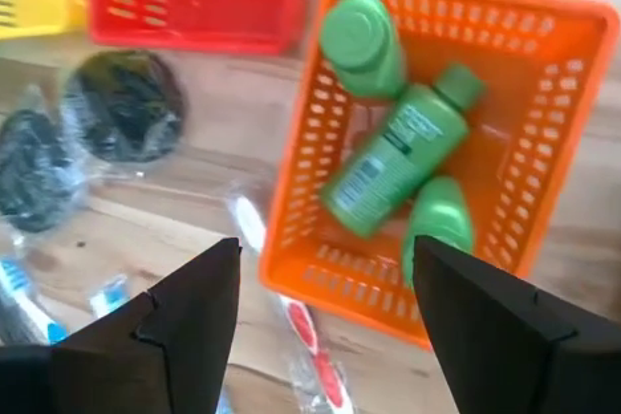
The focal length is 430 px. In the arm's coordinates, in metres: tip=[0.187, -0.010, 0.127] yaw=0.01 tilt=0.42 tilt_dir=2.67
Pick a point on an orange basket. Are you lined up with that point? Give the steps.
Orange basket: pixel (532, 40)
Where the gripper would land: (399, 180)
Error right in the picture ~ 0.055 m
Error up in the picture ~ 0.065 m
Picture right, in the arm's axes = (cos(yaw), sin(yaw)) = (cos(0.01), sin(0.01)) = (1.000, 0.010)
Picture up, in the arm's axes = (-sin(yaw), cos(yaw)) = (-0.010, 1.000)
Move = error right * picture right + error up * picture up = 0.055 * (1.000, 0.010) + 0.065 * (-0.010, 1.000) = (0.054, 0.066) m
Goal = tip + move = (0.187, -0.010) + (0.054, 0.066) = (0.241, 0.056) m
Distance to move = sqrt(0.054**2 + 0.066**2) = 0.085 m
Lined up (within 0.02 m)? 0.085 >= 0.02, so no
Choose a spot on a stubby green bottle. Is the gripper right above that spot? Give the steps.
Stubby green bottle: pixel (438, 219)
Where the gripper would land: (399, 180)
Error right in the picture ~ 0.021 m
Error up in the picture ~ -0.009 m
Picture right, in the arm's axes = (cos(yaw), sin(yaw)) = (cos(0.01), sin(0.01)) = (1.000, 0.010)
Picture up, in the arm's axes = (-sin(yaw), cos(yaw)) = (-0.010, 1.000)
Move = error right * picture right + error up * picture up = 0.021 * (1.000, 0.010) + (-0.009) * (-0.010, 1.000) = (0.021, -0.009) m
Goal = tip + move = (0.187, -0.010) + (0.021, -0.009) = (0.208, -0.019) m
Distance to move = sqrt(0.021**2 + (-0.009)**2) = 0.023 m
Lined up (within 0.02 m)? 0.023 >= 0.02, so no
